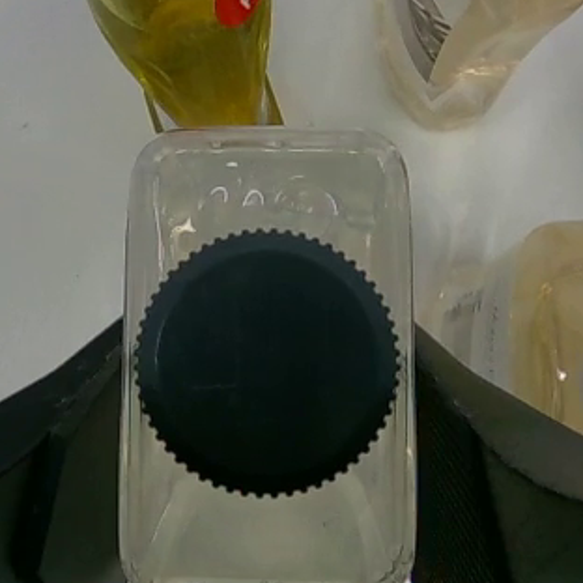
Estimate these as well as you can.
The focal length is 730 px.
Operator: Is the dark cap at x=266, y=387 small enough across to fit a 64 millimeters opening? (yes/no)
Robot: Yes
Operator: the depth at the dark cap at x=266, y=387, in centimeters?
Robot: 10
